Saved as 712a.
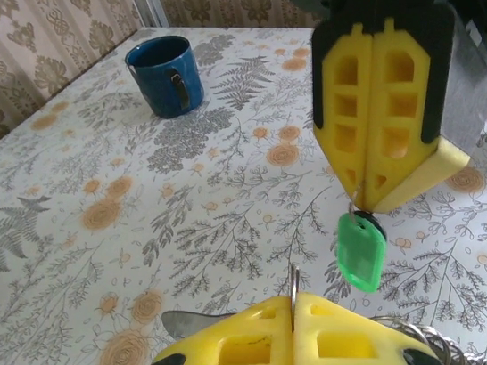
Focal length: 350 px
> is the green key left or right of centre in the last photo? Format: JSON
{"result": "right"}
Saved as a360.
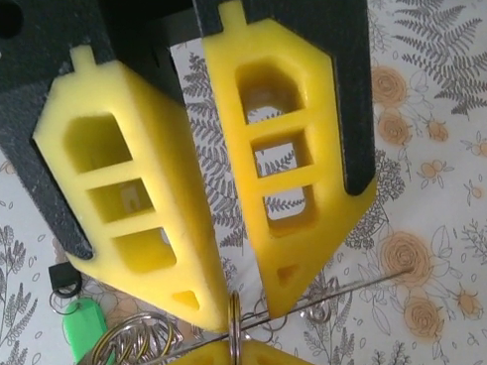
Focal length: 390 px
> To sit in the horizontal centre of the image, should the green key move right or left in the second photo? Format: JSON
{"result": "right"}
